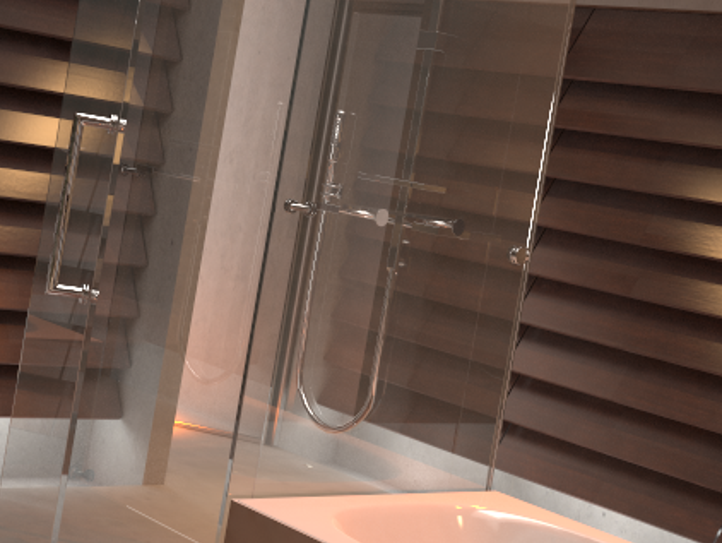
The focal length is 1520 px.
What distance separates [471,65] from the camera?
3.71 meters

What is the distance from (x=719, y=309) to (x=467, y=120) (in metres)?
1.94

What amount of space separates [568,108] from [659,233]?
2.10ft

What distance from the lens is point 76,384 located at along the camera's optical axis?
3.18m

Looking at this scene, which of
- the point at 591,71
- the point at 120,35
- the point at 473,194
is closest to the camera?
the point at 120,35

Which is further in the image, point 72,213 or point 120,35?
point 72,213

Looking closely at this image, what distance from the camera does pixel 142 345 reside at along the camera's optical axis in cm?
427

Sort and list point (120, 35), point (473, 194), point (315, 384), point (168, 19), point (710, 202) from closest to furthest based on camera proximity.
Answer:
1. point (120, 35)
2. point (315, 384)
3. point (473, 194)
4. point (168, 19)
5. point (710, 202)

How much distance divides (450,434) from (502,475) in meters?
2.34

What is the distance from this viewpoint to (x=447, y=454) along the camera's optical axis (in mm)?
3892

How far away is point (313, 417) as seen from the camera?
3.54 m

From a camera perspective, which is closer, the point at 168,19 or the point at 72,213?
the point at 72,213

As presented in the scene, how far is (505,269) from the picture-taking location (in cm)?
392

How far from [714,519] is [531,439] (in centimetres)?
83

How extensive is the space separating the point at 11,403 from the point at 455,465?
195 centimetres

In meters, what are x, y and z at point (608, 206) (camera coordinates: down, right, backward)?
(-0.24, 0.91, -5.75)

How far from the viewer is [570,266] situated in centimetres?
581

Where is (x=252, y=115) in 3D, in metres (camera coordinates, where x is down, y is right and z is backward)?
(-0.45, -0.32, -4.41)

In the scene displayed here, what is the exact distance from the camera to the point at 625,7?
5803 millimetres

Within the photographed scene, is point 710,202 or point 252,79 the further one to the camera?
point 710,202

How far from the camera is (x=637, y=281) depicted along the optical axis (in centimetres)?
560

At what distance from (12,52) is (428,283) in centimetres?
200

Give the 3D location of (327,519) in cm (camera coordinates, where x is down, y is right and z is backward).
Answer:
(54, -8, -337)
